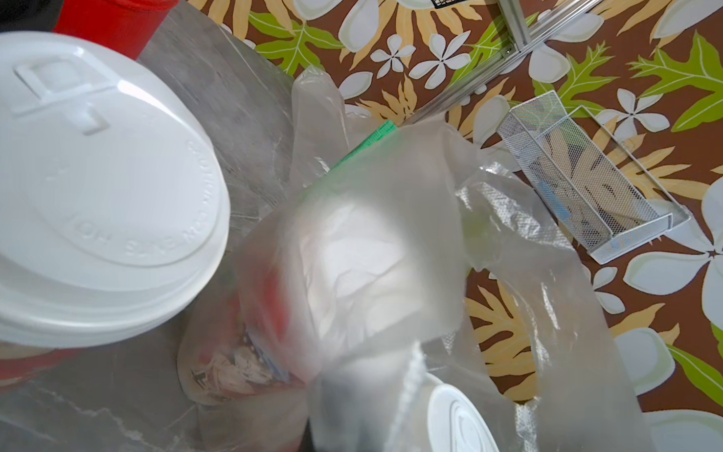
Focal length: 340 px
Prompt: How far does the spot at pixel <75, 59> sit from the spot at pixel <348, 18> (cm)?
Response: Roughly 60.8 cm.

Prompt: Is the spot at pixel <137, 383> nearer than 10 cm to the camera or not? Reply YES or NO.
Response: NO.

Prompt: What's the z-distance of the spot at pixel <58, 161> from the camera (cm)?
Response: Roughly 7.9 cm.

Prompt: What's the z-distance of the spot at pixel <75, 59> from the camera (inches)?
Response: Roughly 3.6 in.

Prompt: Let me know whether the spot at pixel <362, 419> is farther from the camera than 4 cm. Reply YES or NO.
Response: YES.

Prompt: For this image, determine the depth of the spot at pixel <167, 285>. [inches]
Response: Roughly 3.7 in.

